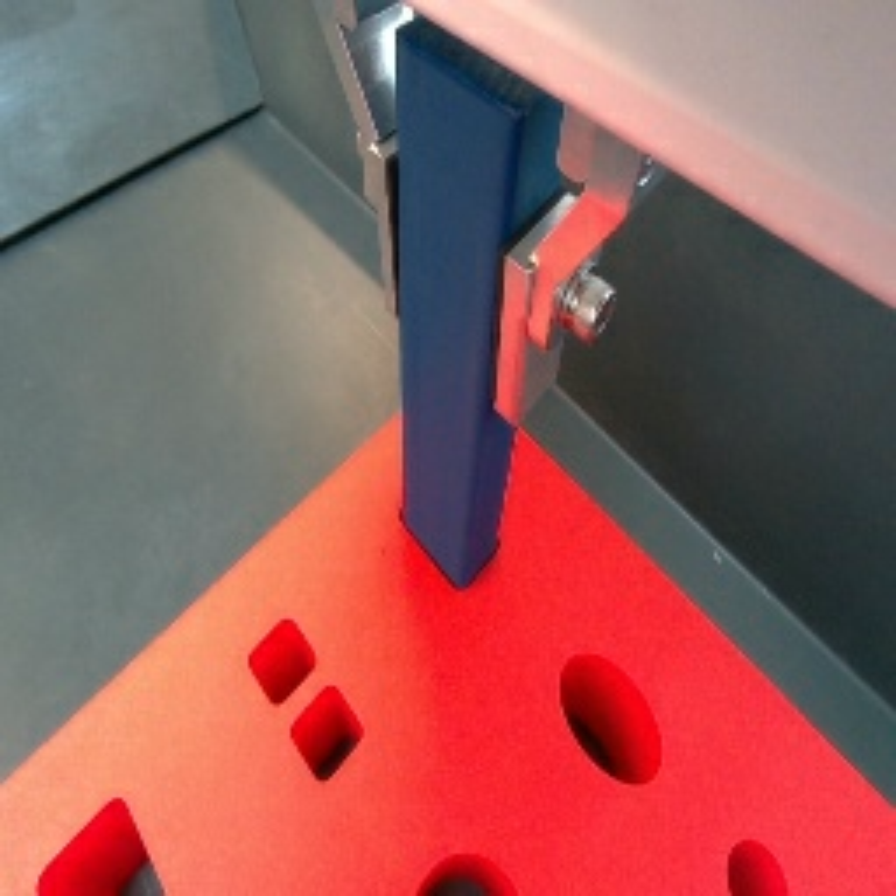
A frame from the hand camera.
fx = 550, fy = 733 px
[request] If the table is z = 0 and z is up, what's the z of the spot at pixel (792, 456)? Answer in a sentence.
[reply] Relative to the table, the height of the spot at pixel (792, 456) is 0.046 metres.
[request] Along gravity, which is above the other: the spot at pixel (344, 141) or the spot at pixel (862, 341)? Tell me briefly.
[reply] The one that's higher is the spot at pixel (862, 341).
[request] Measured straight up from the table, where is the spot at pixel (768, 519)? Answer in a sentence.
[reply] Relative to the table, the height of the spot at pixel (768, 519) is 0.022 metres.
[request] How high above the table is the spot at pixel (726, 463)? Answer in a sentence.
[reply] Relative to the table, the height of the spot at pixel (726, 463) is 0.027 metres.
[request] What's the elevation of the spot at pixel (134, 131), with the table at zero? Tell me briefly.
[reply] The spot at pixel (134, 131) is 0.017 metres above the table.
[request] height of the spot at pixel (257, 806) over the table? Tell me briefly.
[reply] The spot at pixel (257, 806) is 0.050 metres above the table.
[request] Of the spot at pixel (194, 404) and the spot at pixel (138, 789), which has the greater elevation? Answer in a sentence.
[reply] Of the spot at pixel (194, 404) and the spot at pixel (138, 789), the spot at pixel (138, 789) is higher.
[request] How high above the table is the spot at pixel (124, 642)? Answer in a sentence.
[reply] Measured up from the table, the spot at pixel (124, 642) is at 0.000 metres.
